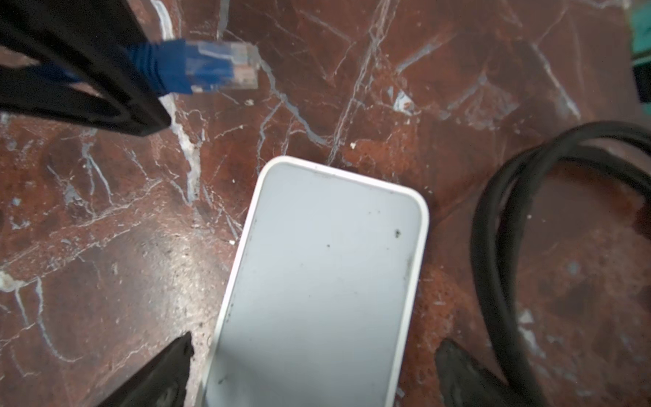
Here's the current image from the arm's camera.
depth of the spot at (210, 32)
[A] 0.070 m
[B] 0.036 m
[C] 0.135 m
[C]
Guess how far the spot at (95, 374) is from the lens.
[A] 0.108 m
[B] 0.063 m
[A]
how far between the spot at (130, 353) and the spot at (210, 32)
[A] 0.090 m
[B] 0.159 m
[B]
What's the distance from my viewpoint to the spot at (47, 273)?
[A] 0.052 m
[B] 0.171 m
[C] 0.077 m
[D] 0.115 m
[D]
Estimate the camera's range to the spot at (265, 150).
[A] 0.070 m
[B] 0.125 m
[B]
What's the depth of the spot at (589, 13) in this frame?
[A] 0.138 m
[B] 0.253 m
[A]
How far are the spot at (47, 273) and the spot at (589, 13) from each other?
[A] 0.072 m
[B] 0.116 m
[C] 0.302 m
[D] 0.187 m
[C]
